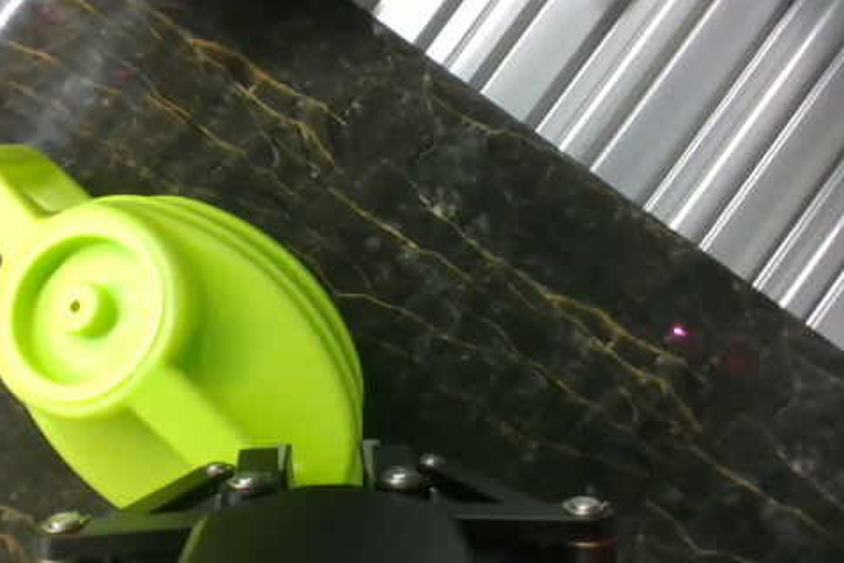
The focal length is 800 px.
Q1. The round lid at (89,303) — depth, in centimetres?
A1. 30.1 centimetres

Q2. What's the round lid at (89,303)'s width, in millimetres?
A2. 79 millimetres

